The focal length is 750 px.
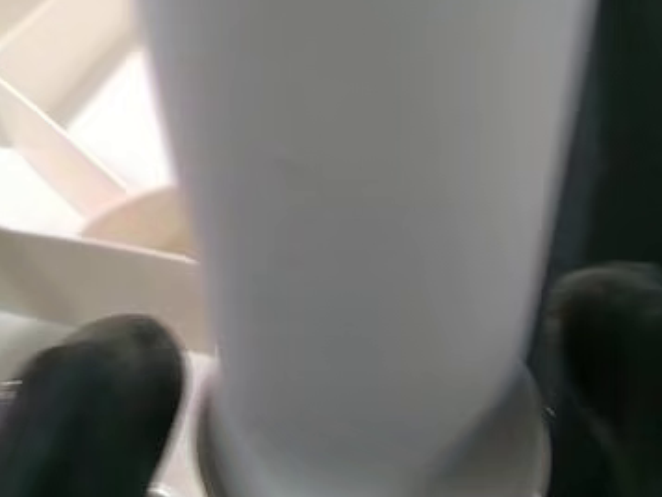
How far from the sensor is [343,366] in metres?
0.069

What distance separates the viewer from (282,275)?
64 mm

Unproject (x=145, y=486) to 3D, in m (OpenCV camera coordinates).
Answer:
(-0.019, 0.025, 0.077)

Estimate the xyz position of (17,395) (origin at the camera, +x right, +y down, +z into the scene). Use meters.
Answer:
(-0.029, 0.014, 0.069)

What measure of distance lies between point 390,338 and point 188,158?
2.4 cm

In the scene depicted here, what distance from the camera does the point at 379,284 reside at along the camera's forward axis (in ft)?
0.211

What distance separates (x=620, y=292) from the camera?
0.086m

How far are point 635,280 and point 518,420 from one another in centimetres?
2.1

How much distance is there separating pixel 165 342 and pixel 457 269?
3.4 centimetres

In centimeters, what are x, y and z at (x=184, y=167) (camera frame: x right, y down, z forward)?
(-1.3, -0.7, 6.6)

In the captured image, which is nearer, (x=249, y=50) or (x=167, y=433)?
(x=249, y=50)

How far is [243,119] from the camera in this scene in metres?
0.058

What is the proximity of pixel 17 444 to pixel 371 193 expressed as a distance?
37 millimetres

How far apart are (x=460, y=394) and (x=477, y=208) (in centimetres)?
2.2

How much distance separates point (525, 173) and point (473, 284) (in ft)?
0.036

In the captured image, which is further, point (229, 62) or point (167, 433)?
point (167, 433)

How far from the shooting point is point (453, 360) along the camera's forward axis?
0.073 metres

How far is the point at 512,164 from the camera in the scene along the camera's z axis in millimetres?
63

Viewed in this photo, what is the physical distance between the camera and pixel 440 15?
2.20 inches

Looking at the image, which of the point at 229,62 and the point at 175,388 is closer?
the point at 229,62

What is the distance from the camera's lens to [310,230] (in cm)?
6.1
